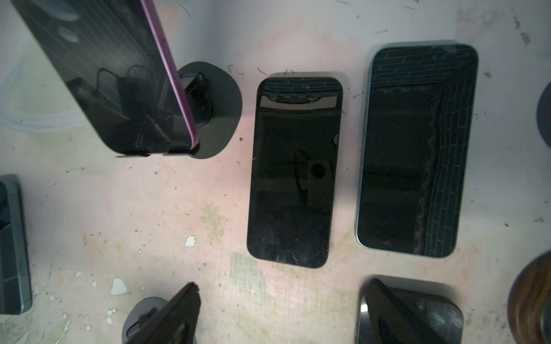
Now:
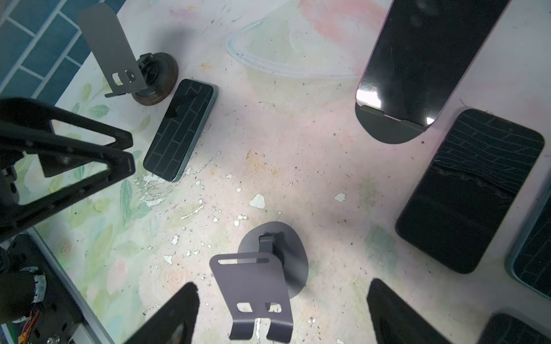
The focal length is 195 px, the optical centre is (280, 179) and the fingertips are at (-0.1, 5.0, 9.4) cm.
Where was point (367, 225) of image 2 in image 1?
[226, 258]
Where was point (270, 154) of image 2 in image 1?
[105, 229]
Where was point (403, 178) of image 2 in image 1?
[238, 189]
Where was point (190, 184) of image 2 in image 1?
[45, 303]
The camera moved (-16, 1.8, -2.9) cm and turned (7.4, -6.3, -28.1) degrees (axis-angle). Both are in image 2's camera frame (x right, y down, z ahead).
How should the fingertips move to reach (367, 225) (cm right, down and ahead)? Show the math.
In image 1: (226, 258)
Lens distortion: small
Corrected for the turn = (226, 258) rotated by (-7.4, 6.3, 28.1) degrees = (208, 254)
Shift in x = 208 - 367 = -159 px
Pixels from centre = 208 - 280 = -72 px
Depth = (focal length · move right - pixels from centre · move ahead) / shift = (195 · (-16) - (-72) · (-2.9)) / (-159) = (-3120 - 208.8) / (-159) = -3328.8 / (-159) = 20.9 cm
Right of the camera ≈ 9.4 cm
Down from the camera ≈ 4.5 cm
Offset = (right, down, depth) - fingertips = (9.4, 4.5, 20.9) - (-0.1, 5.0, 9.4) = (9.5, -0.5, 11.5) cm
Between the fingers? no
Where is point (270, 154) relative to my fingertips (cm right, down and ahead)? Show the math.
In image 1: (105, 229)
Lens distortion: small
Corrected for the turn = (105, 229) rotated by (-7.4, 6.3, 28.1) degrees = (130, 172)
Shift in x = 130 - 270 = -140 px
Pixels from centre = 130 - 280 = -150 px
Depth = (focal length · move right - pixels from centre · move ahead) / shift = (195 · (-16) - (-150) · (-2.9)) / (-140) = (-3120 - 435) / (-140) = -3555 / (-140) = 25.4 cm
Right of the camera ≈ -1.3 cm
Down from the camera ≈ -3.0 cm
Offset = (right, down, depth) - fingertips = (-1.3, -3.0, 25.4) - (-0.1, 5.0, 9.4) = (-1.2, -8.0, 16.0) cm
Between the fingers? no
